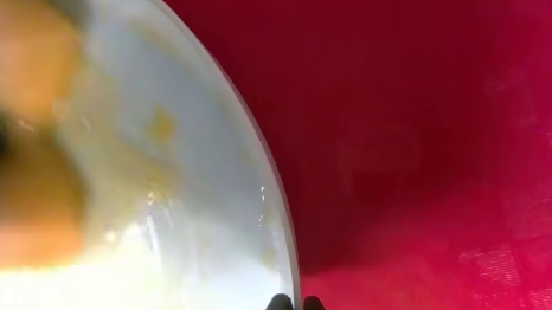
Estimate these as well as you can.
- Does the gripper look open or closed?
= Nearly closed
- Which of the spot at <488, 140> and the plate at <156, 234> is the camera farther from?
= plate
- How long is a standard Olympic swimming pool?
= A standard Olympic swimming pool is 50 metres long.
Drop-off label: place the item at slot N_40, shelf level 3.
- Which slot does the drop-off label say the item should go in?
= The label says the item should go in slot N_40.
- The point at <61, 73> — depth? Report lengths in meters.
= 0.125
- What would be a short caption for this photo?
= White dish on a red surface
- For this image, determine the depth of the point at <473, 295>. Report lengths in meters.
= 0.094
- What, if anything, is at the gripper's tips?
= The rim of the white dish
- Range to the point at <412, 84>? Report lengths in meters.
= 0.092
